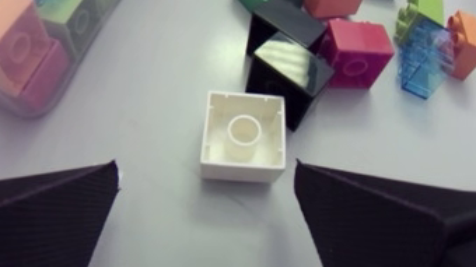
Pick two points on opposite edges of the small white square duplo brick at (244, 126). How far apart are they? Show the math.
Actual size ≈ 3.5 cm
Edges: (241, 181), (247, 94)
Apparent size = √((247 − 241)² + (181 − 94)²) = 87 px
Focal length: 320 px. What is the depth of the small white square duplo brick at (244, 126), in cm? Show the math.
Distance = focal length × actual size ÷ apparent size = 320 × 3.5 ÷ 87 = 12.9 cm
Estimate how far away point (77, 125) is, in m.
0.145
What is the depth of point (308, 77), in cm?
12.2
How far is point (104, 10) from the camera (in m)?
0.171
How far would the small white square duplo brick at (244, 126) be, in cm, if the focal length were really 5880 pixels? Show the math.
Distance = focal length × actual size ÷ apparent size = 5880 × 3.5 ÷ 87 = 236.6 cm
